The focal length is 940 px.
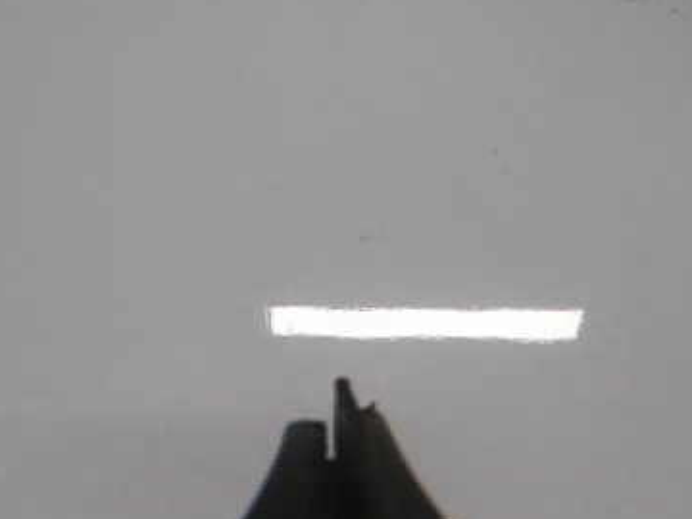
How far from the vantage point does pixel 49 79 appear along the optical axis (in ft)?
1.12

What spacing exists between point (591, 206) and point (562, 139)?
1.03 inches

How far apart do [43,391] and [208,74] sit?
127 millimetres

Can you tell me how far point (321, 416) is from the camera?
32.7cm

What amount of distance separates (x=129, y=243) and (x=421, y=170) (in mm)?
107

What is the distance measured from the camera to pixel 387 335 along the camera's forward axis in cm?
33.0

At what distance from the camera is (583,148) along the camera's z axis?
33.9 centimetres

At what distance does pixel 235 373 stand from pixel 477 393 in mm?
84

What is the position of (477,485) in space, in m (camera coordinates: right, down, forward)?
(0.044, 0.076, 0.324)

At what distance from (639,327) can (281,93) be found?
0.15m

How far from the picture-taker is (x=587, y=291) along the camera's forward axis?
1.089ft

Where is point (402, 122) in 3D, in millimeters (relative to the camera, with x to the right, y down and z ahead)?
(20, -50, 340)

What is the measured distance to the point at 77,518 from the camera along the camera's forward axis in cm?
32.2

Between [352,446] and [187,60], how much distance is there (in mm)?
263

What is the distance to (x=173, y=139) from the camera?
0.34 meters

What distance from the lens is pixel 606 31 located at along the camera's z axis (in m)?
0.34

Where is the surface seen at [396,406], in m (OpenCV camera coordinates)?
(0.017, 0.050, 0.327)

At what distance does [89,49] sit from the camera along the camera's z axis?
34.4 cm
